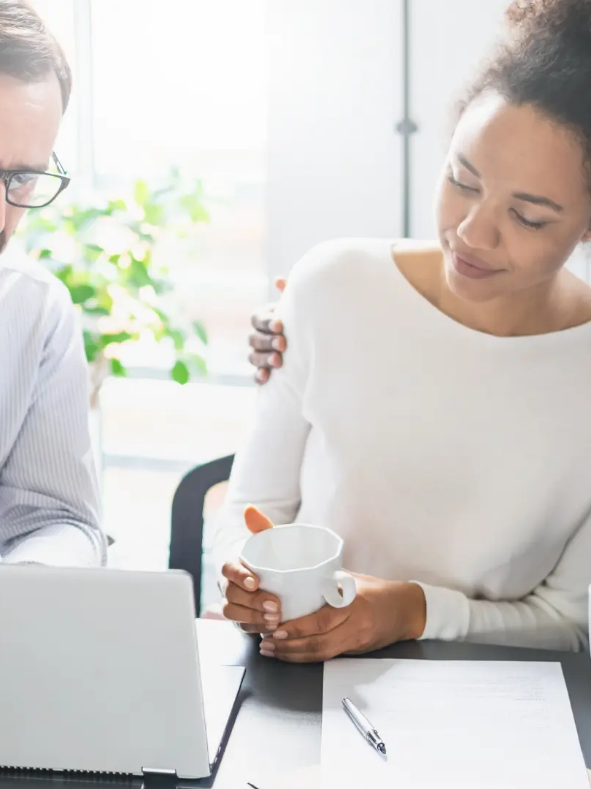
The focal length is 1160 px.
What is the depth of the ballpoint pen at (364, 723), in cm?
100.8
